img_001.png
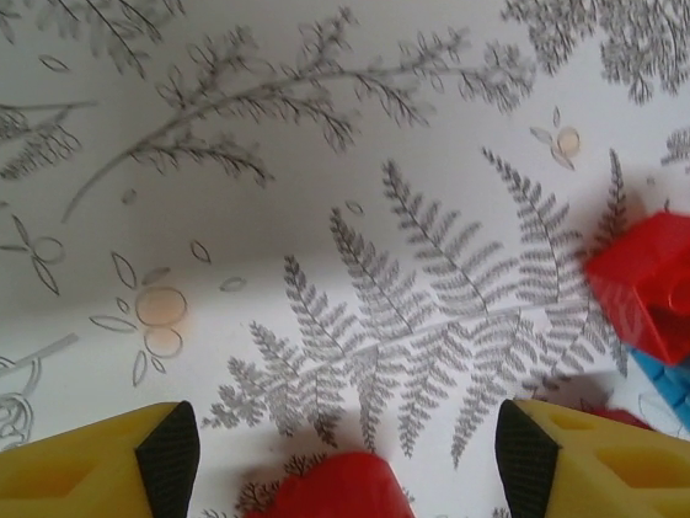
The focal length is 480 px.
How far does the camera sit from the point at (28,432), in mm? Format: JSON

{"value_mm": 126}

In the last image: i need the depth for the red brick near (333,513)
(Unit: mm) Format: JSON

{"value_mm": 129}

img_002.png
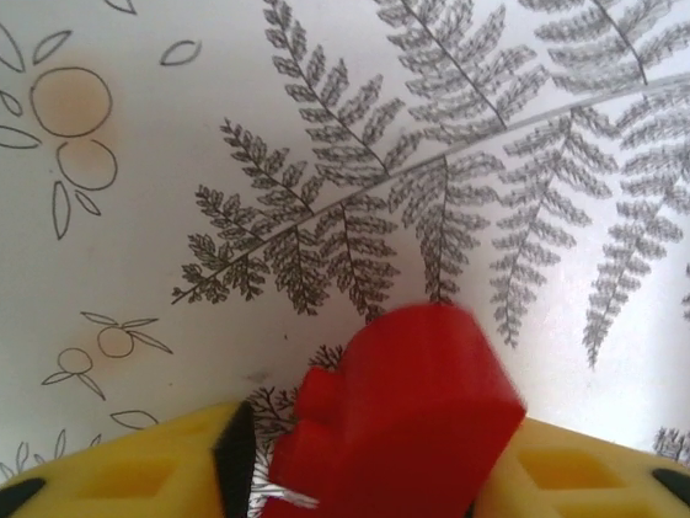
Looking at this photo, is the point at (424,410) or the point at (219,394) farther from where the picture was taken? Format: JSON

{"value": "point at (219,394)"}

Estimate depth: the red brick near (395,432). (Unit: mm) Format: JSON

{"value_mm": 69}

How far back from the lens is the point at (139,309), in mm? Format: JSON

{"value_mm": 88}

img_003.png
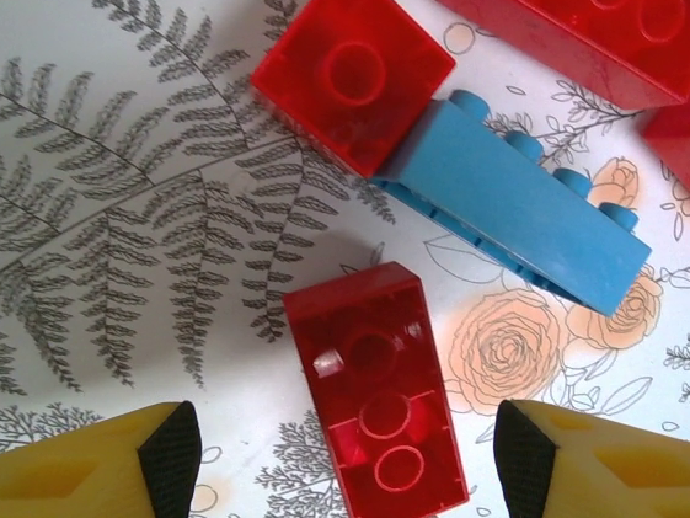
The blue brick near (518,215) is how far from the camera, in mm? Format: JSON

{"value_mm": 103}

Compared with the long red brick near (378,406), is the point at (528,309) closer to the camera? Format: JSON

{"value": false}

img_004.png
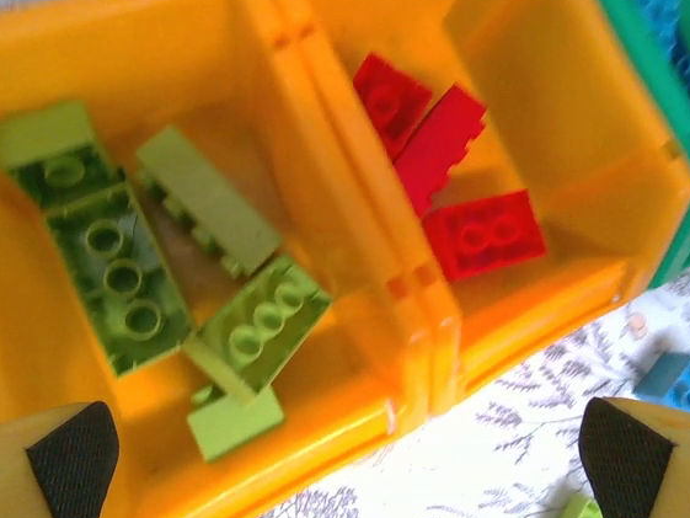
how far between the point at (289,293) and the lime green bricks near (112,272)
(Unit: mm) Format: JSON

{"value_mm": 69}

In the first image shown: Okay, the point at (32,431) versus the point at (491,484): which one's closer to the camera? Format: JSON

{"value": "point at (32,431)"}

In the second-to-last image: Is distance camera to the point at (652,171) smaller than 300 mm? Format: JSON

{"value": true}

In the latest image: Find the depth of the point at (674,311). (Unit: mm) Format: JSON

{"value_mm": 263}

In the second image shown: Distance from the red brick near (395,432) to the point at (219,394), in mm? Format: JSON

{"value_mm": 42}

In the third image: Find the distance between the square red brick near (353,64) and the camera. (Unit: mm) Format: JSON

{"value_mm": 99}

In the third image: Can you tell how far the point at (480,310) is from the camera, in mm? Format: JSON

{"value_mm": 142}

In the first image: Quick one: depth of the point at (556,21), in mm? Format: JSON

{"value_mm": 133}

